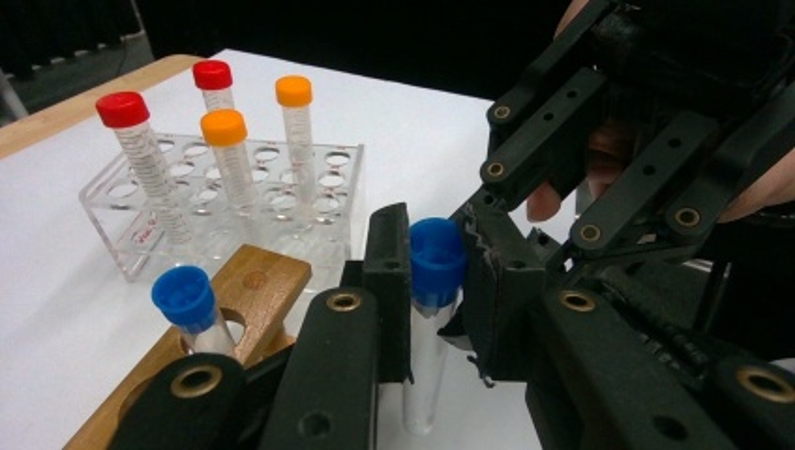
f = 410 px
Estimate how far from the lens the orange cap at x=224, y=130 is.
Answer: Looks like 0.199 metres.
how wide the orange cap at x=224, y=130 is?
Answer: I'd put it at 0.020 metres.
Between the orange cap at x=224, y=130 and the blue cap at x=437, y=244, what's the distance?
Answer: Approximately 0.141 metres.
